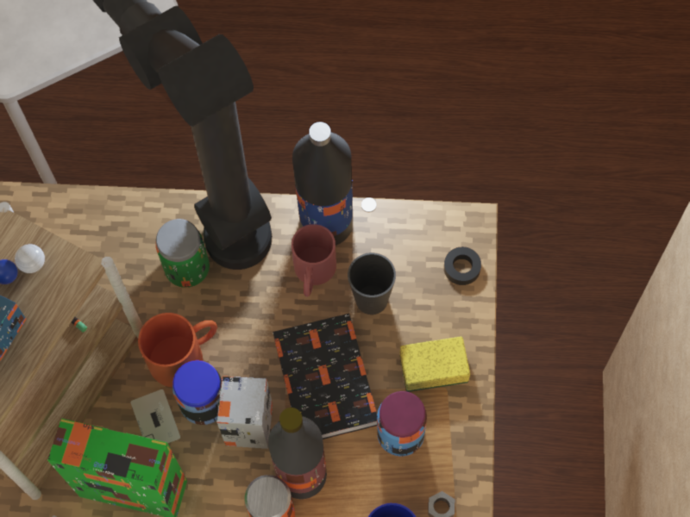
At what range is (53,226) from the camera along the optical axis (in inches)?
86.19

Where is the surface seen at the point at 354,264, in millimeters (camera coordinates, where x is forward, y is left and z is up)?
(2044, -14, -9)

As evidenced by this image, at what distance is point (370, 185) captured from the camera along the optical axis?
10.401 ft

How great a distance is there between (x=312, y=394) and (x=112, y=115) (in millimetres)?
1441

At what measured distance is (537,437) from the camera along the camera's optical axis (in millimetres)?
2920

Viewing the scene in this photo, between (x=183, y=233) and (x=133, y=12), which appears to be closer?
(x=133, y=12)

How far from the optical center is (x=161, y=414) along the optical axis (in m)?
2.058

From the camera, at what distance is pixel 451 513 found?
1.969 m

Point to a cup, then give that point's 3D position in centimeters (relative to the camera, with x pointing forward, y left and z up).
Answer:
(372, 282), at (212.3, -4.3, -3.8)

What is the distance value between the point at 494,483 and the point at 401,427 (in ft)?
3.329

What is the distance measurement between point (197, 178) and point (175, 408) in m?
1.205

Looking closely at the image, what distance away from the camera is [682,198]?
3142 mm

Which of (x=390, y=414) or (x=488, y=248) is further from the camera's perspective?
(x=488, y=248)

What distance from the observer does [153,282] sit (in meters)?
2.146

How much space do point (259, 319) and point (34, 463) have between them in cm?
41.0

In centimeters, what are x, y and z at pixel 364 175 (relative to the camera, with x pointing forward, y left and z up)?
(318.1, -4.7, 20.0)

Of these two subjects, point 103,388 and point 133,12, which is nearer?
point 133,12

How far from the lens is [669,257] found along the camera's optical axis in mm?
2304
